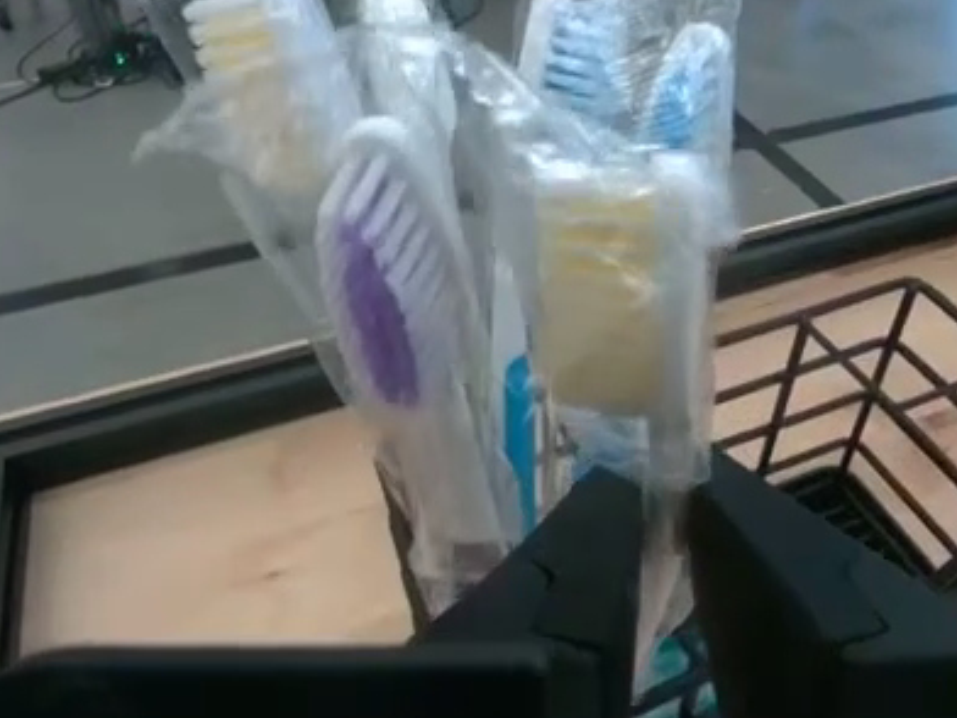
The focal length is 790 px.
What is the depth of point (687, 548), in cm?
10.1
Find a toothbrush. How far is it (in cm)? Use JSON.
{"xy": [386, 228], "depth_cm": 8.8}
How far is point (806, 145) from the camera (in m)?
2.31
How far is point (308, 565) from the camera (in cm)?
25.8
